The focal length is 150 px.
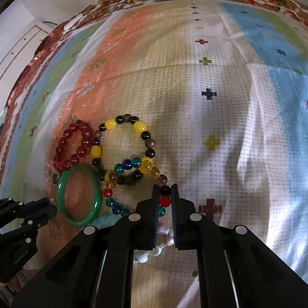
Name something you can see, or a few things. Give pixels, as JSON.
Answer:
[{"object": "multicoloured glass bead bracelet", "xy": [130, 165]}, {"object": "green bangle", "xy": [80, 196]}, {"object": "red bead bracelet", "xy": [72, 147]}]

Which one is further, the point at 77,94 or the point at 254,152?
the point at 77,94

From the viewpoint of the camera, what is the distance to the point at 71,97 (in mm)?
213

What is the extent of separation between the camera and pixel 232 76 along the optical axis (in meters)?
0.134

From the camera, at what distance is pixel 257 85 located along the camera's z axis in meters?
0.121

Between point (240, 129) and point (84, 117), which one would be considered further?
point (84, 117)

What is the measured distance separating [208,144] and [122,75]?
0.156 metres

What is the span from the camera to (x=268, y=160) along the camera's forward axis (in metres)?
0.101

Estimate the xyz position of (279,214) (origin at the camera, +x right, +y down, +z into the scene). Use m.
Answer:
(0.108, 0.054, 0.083)

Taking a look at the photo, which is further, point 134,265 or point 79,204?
point 79,204

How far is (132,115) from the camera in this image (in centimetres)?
15.7

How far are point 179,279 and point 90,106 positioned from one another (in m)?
0.228

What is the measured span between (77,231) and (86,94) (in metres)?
0.193

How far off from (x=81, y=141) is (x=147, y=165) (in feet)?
0.311

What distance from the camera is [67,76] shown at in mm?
252

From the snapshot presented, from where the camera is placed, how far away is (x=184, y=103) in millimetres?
141

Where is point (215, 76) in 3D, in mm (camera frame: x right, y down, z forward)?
(69, -91, 141)

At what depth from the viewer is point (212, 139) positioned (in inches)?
4.81
